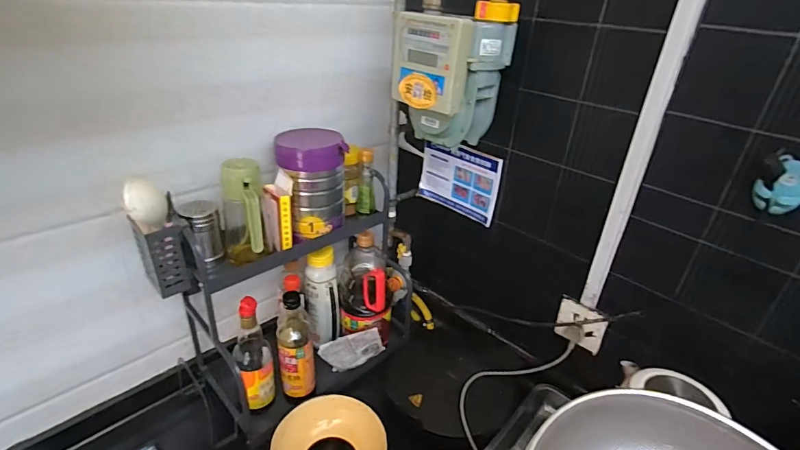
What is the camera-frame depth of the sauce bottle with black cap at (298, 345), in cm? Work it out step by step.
Edge pixels: (290, 290), (300, 399)
Actual size parallel to the image plane ≈ 20.9 cm
Apparent size = √((300 - 290)² + (399 - 290)²) = 109 px
Focal length ≈ 430 px
Distance from the camera = focal length · actual size / apparent size = 430 · 20.9 / 109 = 82.4 cm
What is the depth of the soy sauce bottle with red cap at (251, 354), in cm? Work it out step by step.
Edge pixels: (239, 302), (269, 406)
Actual size parallel to the image plane ≈ 20.0 cm
Apparent size = √((269 - 239)² + (406 - 302)²) = 108 px
Distance from the camera = focal length · actual size / apparent size = 430 · 20.0 / 108 = 79.6 cm
